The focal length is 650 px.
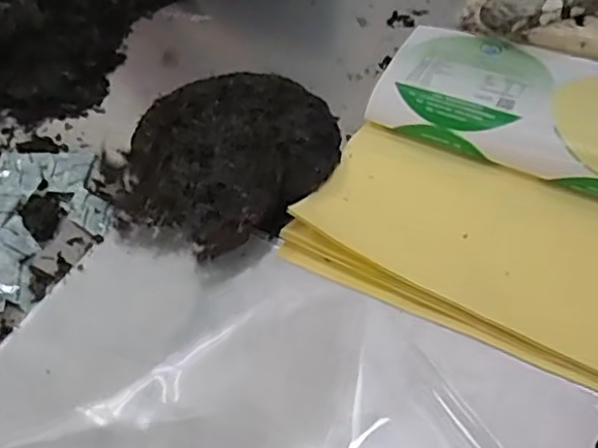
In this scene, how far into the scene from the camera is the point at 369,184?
628 millimetres

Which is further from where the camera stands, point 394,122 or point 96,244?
point 394,122

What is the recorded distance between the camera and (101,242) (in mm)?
575

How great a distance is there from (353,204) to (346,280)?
8.5 cm

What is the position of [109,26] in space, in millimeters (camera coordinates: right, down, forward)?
(-228, -239, 767)

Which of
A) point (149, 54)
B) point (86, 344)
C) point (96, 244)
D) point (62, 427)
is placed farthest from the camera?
point (149, 54)

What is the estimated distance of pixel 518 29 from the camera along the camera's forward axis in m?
0.69

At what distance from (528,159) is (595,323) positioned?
0.17 metres

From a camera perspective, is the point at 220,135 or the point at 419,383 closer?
the point at 419,383

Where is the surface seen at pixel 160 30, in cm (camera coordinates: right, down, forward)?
(-17.3, -24.2, 79.8)

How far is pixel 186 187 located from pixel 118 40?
0.941ft

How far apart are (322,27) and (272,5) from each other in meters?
0.08

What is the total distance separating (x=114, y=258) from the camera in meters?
0.57

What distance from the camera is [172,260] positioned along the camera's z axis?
22.80 inches

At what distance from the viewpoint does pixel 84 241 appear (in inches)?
22.82

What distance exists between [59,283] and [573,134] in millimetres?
489

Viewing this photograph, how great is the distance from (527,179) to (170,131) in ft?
1.13

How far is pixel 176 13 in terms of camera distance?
0.81 metres

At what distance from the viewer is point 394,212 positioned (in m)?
0.60

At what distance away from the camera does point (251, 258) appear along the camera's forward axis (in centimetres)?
57.1

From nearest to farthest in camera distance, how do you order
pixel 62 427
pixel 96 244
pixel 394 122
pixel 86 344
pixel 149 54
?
pixel 62 427 < pixel 86 344 < pixel 96 244 < pixel 394 122 < pixel 149 54

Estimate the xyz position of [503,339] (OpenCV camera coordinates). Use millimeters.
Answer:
(159, 90, 512)

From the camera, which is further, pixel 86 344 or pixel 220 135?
pixel 220 135
